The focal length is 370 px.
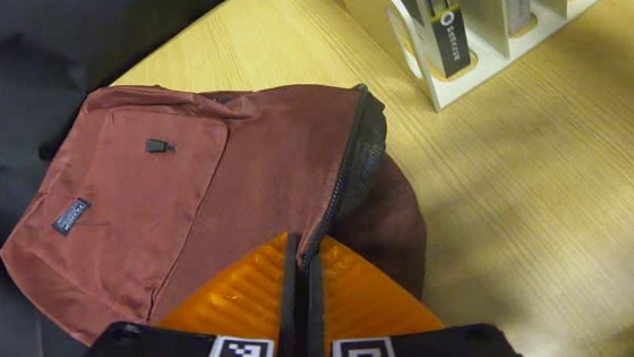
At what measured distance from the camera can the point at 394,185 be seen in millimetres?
253

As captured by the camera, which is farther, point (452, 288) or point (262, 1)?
point (262, 1)

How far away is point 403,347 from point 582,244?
0.704 feet

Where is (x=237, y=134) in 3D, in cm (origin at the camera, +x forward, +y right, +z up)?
(30.1, -6.8, 4.2)

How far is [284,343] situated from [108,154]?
13.23 inches

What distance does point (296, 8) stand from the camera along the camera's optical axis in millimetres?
467

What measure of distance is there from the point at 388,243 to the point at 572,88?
212 millimetres

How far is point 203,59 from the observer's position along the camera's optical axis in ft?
1.681

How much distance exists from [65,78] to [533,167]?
0.733 metres

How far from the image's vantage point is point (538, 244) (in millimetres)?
226

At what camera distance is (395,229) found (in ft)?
0.788

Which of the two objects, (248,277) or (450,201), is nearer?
(248,277)

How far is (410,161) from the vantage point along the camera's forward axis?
30.0 cm

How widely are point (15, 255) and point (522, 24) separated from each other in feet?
1.857

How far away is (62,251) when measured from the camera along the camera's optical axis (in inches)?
11.20

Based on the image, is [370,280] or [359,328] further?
[370,280]

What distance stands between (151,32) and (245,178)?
0.445 meters

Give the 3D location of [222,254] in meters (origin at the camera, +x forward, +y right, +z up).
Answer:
(0.258, -0.067, -0.066)

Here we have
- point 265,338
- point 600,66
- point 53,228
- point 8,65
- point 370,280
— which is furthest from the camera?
point 8,65

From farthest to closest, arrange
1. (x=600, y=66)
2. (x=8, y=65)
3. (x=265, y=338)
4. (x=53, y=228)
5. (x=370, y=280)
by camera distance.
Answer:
1. (x=8, y=65)
2. (x=53, y=228)
3. (x=600, y=66)
4. (x=370, y=280)
5. (x=265, y=338)

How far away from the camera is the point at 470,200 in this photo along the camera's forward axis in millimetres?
263

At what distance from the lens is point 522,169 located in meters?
0.251

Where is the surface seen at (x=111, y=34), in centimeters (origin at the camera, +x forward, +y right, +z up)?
(50.0, -35.5, 26.2)
